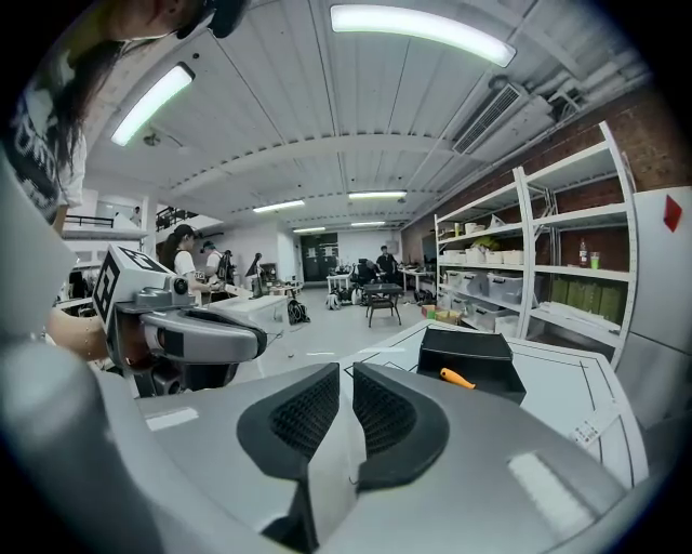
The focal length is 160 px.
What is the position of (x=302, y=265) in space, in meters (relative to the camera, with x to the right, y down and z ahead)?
(-1.469, -0.485, 5.474)

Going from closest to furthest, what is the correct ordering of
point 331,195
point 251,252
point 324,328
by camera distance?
point 324,328 < point 331,195 < point 251,252

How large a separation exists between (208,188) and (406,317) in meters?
4.784

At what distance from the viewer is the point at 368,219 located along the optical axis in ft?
16.730

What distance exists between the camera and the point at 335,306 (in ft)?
12.972

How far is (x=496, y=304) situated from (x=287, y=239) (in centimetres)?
554.9

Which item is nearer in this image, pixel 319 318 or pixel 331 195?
pixel 319 318

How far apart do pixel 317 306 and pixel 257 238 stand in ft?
9.843

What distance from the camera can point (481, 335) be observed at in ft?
1.336

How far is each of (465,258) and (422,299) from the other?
1698mm

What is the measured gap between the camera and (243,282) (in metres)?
4.959

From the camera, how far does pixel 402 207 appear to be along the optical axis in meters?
4.776

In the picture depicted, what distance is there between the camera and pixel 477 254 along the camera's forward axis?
75.67 inches

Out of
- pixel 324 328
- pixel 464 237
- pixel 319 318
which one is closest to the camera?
pixel 464 237

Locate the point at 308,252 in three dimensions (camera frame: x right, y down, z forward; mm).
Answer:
(-1212, -903, 5317)

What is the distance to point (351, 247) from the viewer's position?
535.9cm

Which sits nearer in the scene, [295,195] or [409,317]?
[409,317]

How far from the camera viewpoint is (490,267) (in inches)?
64.91

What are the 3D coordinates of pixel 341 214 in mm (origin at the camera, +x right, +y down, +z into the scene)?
(-127, -2087, 5026)

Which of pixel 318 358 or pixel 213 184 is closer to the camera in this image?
pixel 318 358

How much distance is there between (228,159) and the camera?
1.923 meters

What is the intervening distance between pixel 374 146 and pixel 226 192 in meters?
3.142

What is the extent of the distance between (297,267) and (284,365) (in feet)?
13.429
